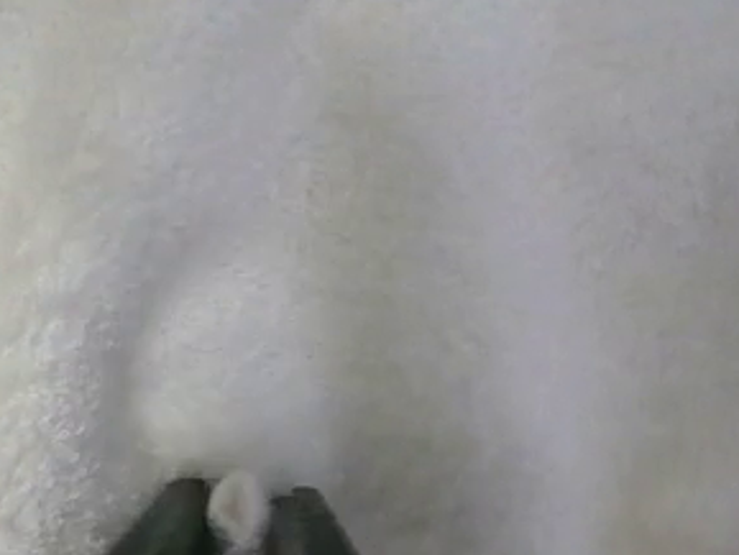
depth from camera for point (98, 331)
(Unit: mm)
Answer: Roughly 131 mm.
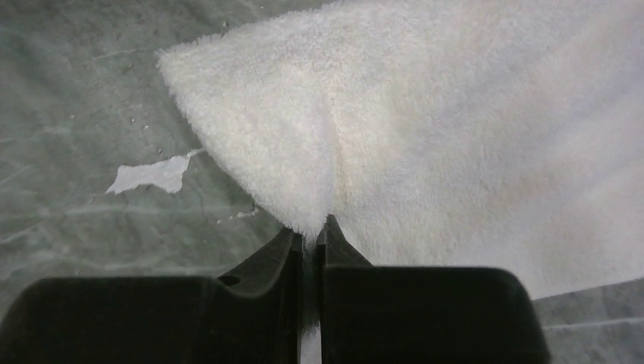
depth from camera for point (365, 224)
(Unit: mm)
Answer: Roughly 149 mm.
